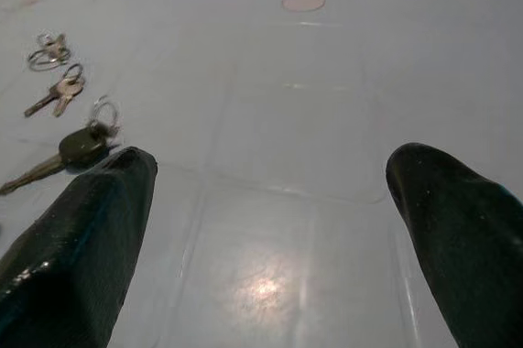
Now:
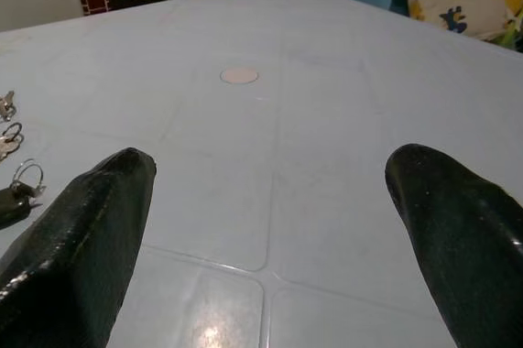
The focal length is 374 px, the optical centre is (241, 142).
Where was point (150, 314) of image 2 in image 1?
[266, 251]
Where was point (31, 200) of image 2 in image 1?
[108, 140]
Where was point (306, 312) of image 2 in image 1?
hidden
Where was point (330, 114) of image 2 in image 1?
[416, 36]
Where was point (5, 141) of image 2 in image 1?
[68, 83]
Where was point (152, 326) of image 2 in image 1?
[271, 263]
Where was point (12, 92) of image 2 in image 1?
[63, 35]
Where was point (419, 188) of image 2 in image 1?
on the gripper
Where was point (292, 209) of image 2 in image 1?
[399, 137]
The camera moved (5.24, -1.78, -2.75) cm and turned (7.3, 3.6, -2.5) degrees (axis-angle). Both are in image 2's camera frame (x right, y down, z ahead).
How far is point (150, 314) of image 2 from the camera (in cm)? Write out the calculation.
Same point in image 1: (266, 251)
Lens distortion: small
Corrected for the turn = (266, 251) rotated by (-7.3, -3.6, 2.5) degrees = (237, 305)
Shift in x = 237 − 150 = 87 px
Pixels from centre = 237 − 241 = -4 px
Depth = (focal length × move right − pixels from centre × move ahead) / shift = (374 × 5.24 − (-4) × (-2.75)) / 87 = (1959.76 − 11) / 87 = 1948.76 / 87 = 22.4 cm
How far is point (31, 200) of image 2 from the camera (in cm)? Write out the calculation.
Same point in image 1: (108, 140)
Lens distortion: small
Corrected for the turn = (108, 140) rotated by (-7.3, -3.6, 2.5) degrees = (79, 182)
Shift in x = 79 − 31 = 48 px
Pixels from centre = 79 − 241 = -162 px
Depth = (focal length × move right − pixels from centre × move ahead) / shift = (374 × 5.24 − (-162) × (-2.75)) / 48 = (1959.76 − 445.5) / 48 = 1514.26 / 48 = 31.5 cm
